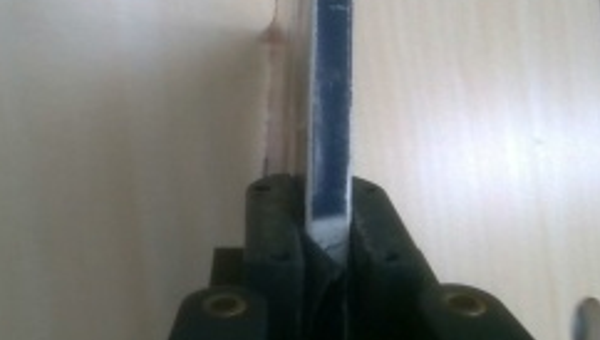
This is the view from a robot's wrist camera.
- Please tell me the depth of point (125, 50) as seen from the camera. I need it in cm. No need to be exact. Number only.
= 24
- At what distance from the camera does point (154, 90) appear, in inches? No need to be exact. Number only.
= 10
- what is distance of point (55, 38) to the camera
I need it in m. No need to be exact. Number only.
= 0.22
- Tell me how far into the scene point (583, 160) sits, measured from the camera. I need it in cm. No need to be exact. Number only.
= 43
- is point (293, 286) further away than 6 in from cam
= Nope.
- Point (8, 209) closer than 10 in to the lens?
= Yep.
